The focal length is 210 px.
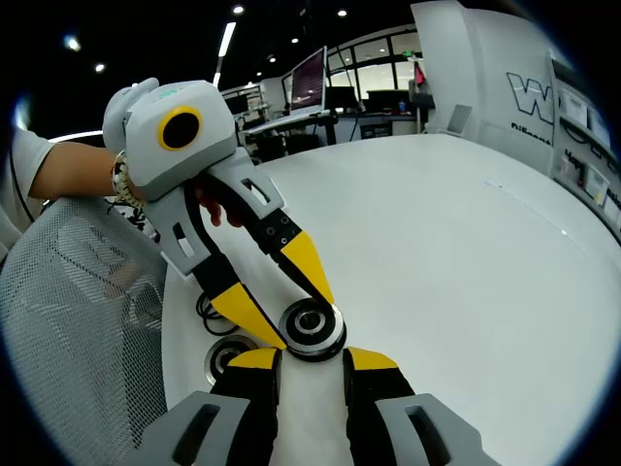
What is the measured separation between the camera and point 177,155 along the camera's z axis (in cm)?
9.0

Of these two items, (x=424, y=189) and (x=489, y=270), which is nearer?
(x=489, y=270)

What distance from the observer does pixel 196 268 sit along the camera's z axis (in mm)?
106

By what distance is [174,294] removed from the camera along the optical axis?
0.183m

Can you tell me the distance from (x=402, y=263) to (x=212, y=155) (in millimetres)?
176

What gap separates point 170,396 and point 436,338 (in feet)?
0.661

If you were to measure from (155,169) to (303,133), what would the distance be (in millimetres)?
2664

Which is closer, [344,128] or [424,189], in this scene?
[424,189]

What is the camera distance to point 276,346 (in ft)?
0.355

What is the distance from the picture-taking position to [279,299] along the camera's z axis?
0.163m

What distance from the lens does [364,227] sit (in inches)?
8.85

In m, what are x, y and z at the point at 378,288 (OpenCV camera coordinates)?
(0.053, 0.033, 0.157)

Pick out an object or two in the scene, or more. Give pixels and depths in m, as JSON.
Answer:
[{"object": "metal wheel", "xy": [311, 332], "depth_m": 0.118}]

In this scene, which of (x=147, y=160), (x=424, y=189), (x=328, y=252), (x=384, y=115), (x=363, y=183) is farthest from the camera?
(x=384, y=115)

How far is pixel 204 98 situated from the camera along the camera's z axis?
0.080 meters

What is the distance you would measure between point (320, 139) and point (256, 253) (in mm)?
2327

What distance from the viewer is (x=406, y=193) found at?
0.279 meters

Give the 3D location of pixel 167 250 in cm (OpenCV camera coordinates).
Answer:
(-8.9, 0.2, 10.3)
